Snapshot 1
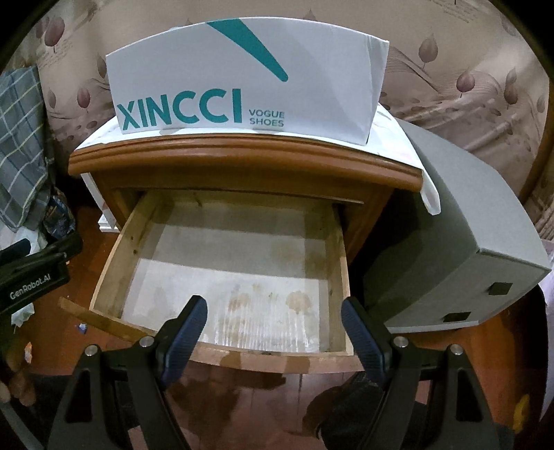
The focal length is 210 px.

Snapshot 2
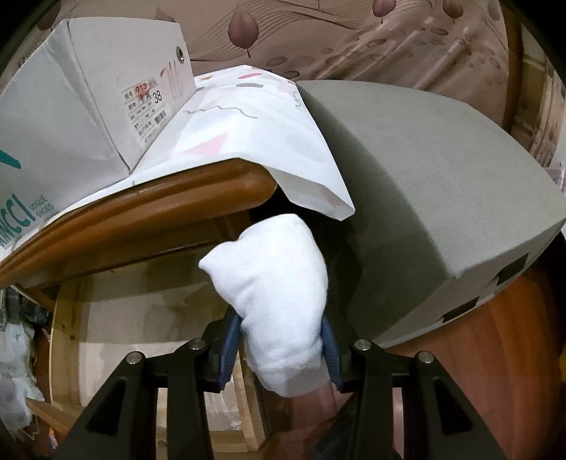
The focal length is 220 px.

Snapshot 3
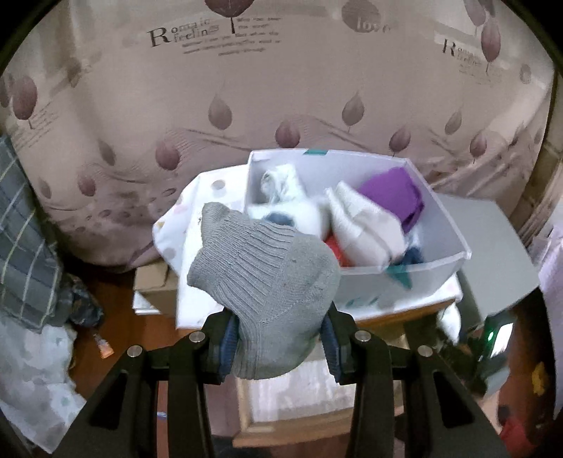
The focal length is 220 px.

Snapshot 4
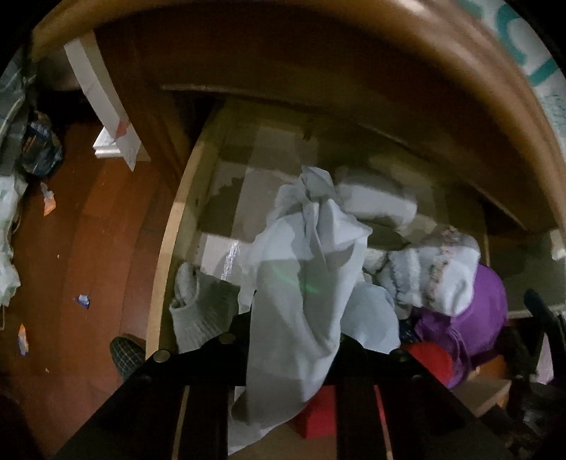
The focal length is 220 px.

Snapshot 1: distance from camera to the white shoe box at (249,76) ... 5.6 inches
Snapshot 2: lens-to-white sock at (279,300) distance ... 3.8 inches
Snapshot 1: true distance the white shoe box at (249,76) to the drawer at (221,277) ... 11.2 inches
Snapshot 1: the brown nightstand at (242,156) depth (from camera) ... 7.2 inches
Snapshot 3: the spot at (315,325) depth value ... 3.8 inches
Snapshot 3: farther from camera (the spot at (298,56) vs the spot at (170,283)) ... the spot at (170,283)
